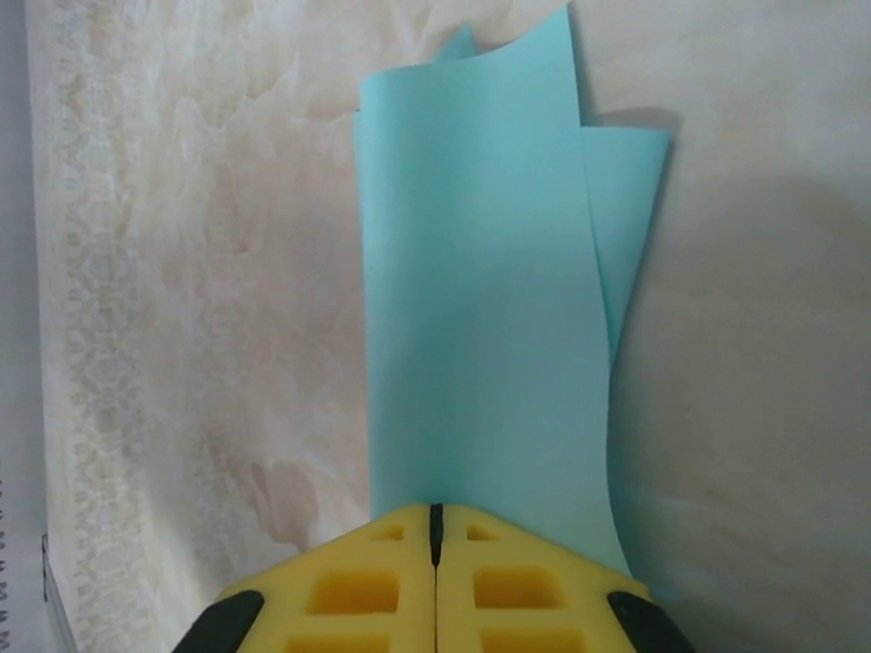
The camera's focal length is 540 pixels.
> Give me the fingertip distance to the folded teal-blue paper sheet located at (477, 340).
About 3.5 cm.
